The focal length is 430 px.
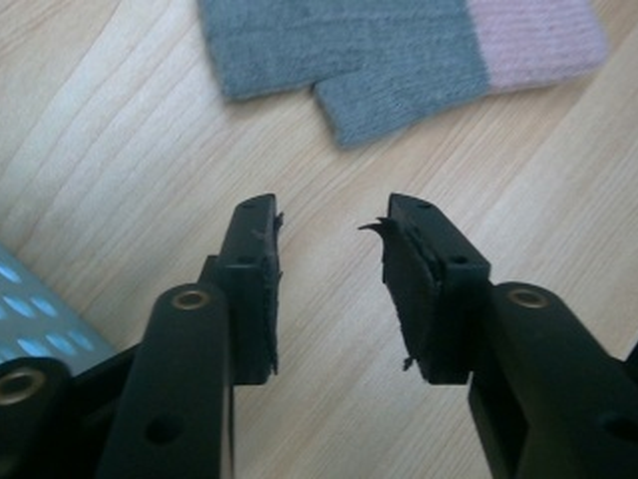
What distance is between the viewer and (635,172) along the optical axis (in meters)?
0.193

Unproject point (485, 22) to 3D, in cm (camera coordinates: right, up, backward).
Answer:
(6.6, 8.7, -17.5)

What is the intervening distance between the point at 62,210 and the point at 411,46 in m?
0.146

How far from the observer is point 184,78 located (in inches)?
6.48

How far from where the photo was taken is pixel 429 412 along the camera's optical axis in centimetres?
16.5

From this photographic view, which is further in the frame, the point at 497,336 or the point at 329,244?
the point at 329,244

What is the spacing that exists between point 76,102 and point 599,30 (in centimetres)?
20.5

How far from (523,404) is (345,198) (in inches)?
4.62

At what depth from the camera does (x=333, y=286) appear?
16.5 centimetres

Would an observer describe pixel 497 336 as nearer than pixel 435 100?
Yes

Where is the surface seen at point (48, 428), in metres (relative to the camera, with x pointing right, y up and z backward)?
(-0.033, -0.023, -0.051)

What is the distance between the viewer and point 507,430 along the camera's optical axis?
0.068 m

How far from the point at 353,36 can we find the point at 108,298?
0.135 meters

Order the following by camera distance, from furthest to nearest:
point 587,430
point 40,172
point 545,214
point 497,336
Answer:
point 545,214 → point 40,172 → point 497,336 → point 587,430

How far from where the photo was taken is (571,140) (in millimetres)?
190

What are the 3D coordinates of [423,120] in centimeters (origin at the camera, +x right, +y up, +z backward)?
(4.3, 4.9, -17.9)

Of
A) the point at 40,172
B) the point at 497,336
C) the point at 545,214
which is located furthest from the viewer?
the point at 545,214

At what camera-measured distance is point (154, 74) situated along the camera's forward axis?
16.3cm

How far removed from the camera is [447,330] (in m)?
0.082

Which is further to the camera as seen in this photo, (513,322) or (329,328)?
(329,328)

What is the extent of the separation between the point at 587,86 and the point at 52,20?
0.731 ft

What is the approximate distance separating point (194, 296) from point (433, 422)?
0.411ft

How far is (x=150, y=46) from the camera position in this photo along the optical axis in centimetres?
16.4
